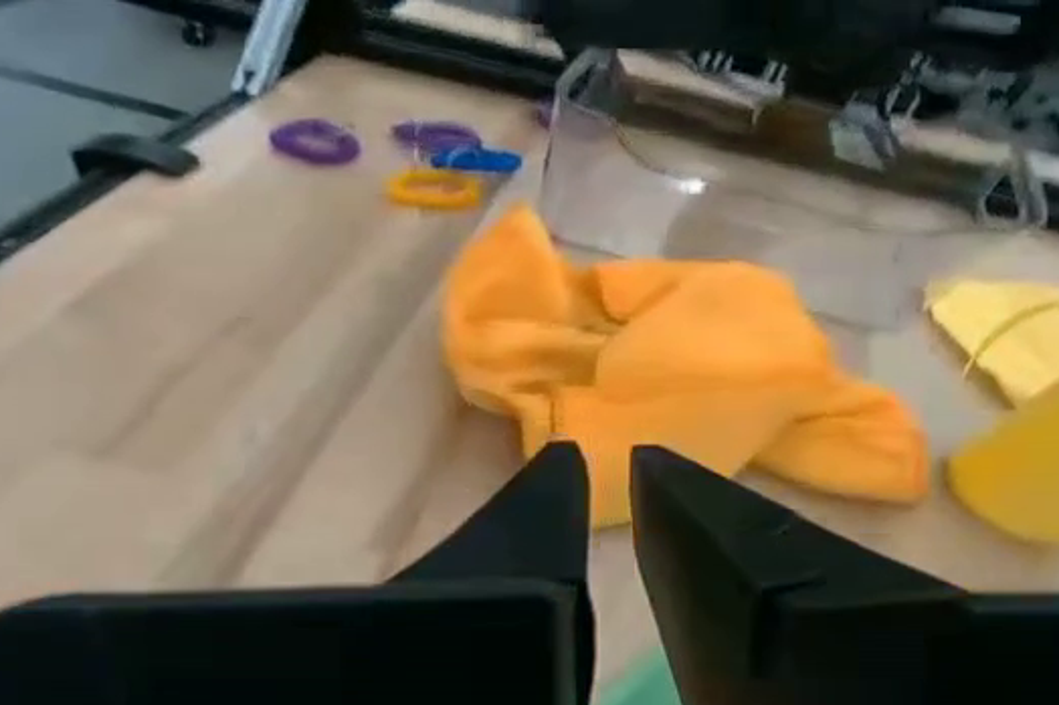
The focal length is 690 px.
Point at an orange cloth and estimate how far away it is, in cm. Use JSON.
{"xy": [676, 374], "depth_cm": 30.5}
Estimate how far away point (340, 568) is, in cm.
25.9
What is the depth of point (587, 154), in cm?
39.1
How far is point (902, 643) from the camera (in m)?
0.042
